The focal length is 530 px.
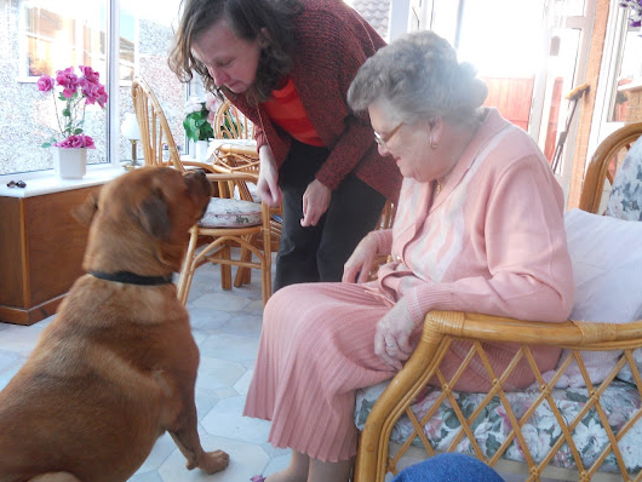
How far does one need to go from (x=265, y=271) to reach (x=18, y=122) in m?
1.61

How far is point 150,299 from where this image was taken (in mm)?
1261

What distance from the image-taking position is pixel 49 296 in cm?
262

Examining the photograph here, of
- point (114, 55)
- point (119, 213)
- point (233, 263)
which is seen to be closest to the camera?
point (119, 213)

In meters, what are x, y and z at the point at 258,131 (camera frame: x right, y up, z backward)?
(-0.21, 0.37, -1.75)

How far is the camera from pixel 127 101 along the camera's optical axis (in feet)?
12.6

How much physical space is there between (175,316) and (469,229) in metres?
0.74

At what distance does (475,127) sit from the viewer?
44.0 inches

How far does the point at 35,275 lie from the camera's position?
251 centimetres

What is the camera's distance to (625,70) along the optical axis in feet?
13.6

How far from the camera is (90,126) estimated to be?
3463 millimetres

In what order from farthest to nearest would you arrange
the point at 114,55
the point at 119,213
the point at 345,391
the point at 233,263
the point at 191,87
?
the point at 191,87 > the point at 114,55 > the point at 233,263 > the point at 119,213 > the point at 345,391

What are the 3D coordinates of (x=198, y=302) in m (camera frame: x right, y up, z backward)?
(-0.71, -0.35, -3.01)

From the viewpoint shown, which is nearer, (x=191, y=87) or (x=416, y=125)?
(x=416, y=125)

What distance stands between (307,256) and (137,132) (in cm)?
217

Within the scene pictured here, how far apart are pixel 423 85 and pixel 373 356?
544mm

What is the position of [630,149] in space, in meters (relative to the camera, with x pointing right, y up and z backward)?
(0.83, 0.25, -1.44)

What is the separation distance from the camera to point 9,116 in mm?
2763

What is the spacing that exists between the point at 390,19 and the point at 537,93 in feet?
7.55

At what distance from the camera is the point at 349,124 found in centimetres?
157

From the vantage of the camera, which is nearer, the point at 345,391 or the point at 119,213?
the point at 345,391

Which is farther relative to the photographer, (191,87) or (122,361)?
(191,87)

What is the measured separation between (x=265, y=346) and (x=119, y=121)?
9.96 feet
